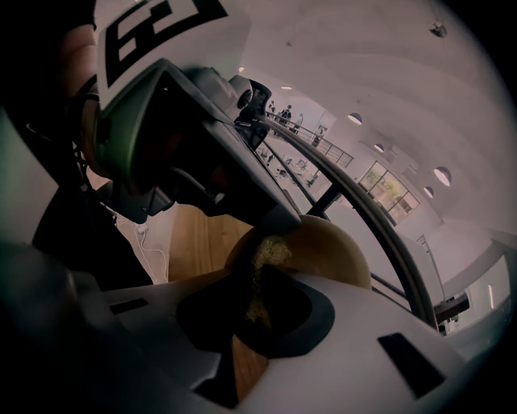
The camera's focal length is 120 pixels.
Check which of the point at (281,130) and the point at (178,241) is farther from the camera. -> the point at (281,130)
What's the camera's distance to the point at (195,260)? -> 32.7 cm
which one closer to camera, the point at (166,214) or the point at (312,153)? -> the point at (312,153)
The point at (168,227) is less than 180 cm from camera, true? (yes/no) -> yes
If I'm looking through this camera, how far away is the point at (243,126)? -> 59.5 cm
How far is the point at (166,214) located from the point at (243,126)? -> 120.1 cm
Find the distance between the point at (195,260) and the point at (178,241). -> 8.4 cm
